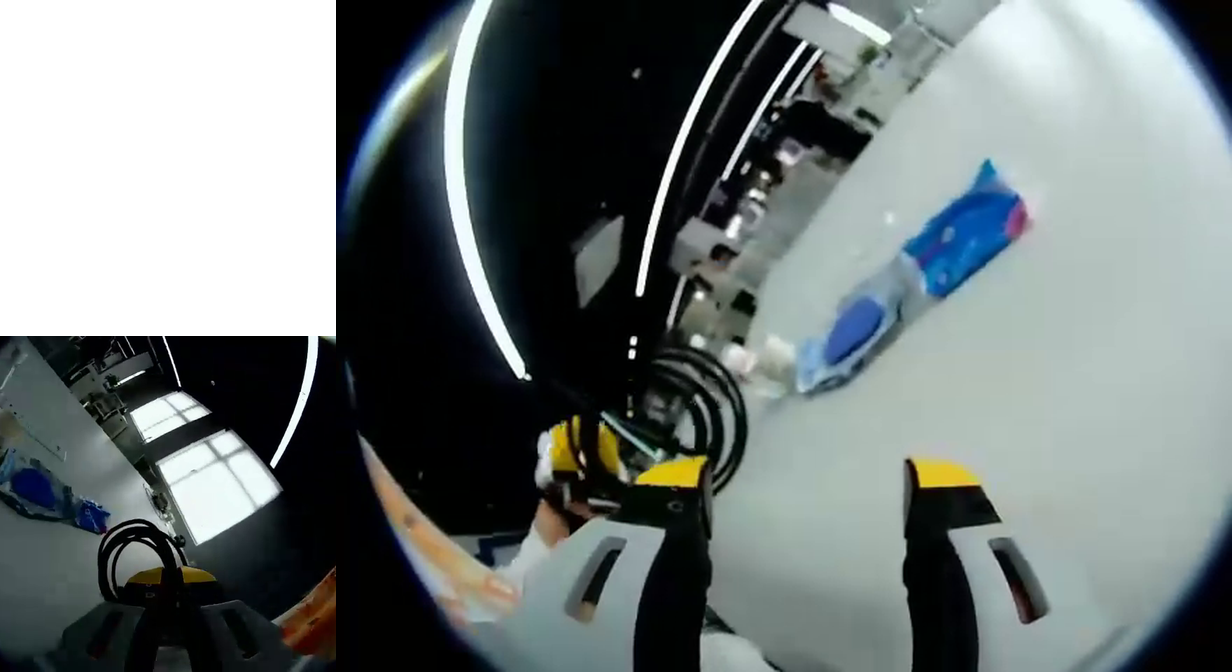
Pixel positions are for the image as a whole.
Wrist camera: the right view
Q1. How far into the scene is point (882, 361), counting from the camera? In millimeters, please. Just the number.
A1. 293

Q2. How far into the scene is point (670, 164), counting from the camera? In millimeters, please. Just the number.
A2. 3432

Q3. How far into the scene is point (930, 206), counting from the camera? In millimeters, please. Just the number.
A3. 333

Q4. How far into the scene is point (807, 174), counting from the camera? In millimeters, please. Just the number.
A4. 1049

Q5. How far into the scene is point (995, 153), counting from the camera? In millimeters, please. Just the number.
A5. 240

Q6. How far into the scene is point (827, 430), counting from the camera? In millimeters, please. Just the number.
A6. 323

